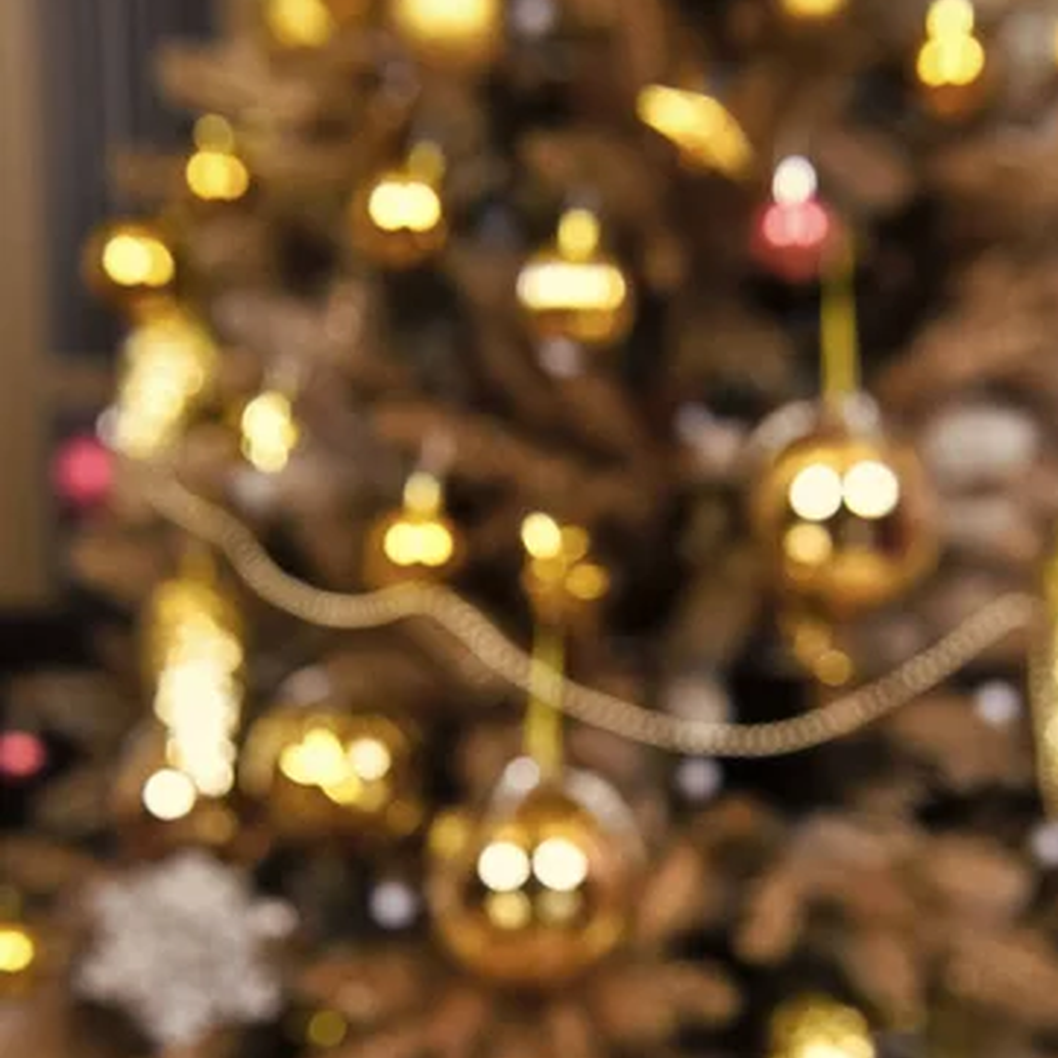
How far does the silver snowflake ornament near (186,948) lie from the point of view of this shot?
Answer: 88.5 centimeters
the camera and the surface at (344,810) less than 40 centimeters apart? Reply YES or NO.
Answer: NO
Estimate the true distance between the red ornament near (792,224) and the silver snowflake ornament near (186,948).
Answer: 34.5 centimeters
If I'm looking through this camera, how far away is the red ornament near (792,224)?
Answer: 87.5 centimeters
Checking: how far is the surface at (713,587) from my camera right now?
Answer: 90.2 centimeters
